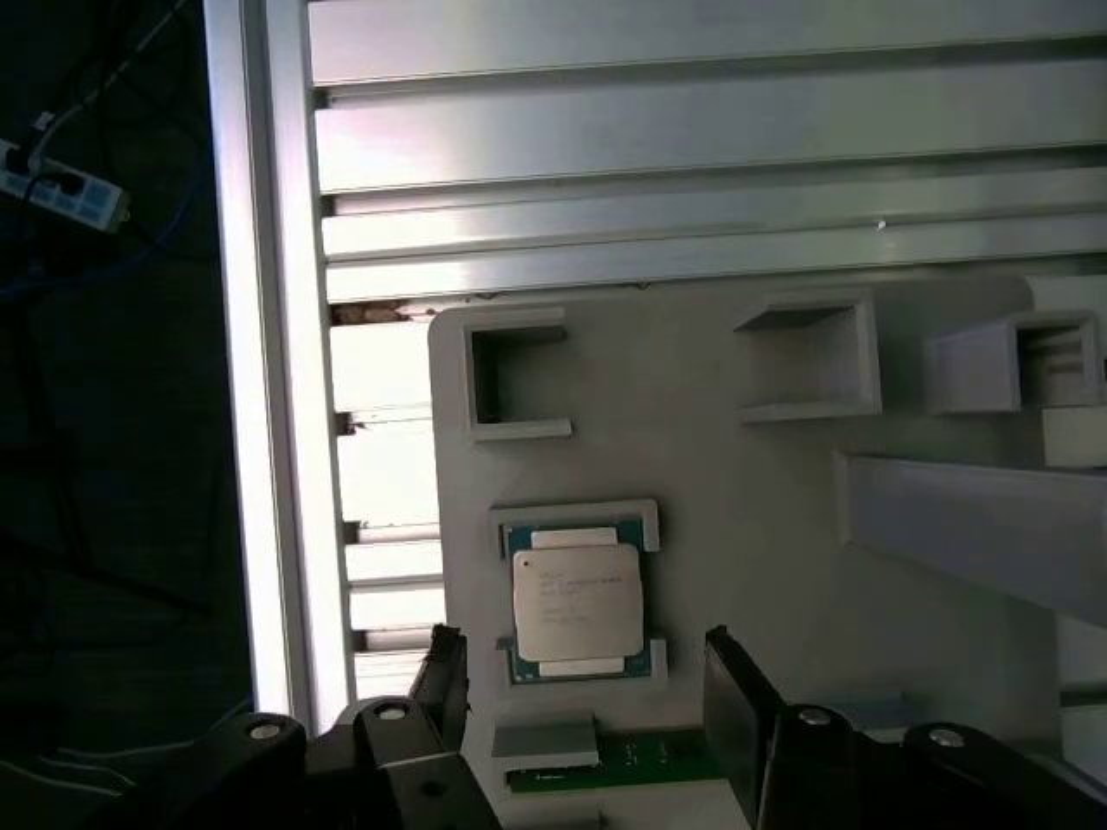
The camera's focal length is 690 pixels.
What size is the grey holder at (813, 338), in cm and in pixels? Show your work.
True size ≈ 3.7 cm
Edges: (802, 293), (811, 417)
Size in the image = √((811 − 802)² + (417 − 293)²) = 124 px
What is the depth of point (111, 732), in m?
1.092
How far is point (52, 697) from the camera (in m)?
1.091
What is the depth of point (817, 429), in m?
0.243
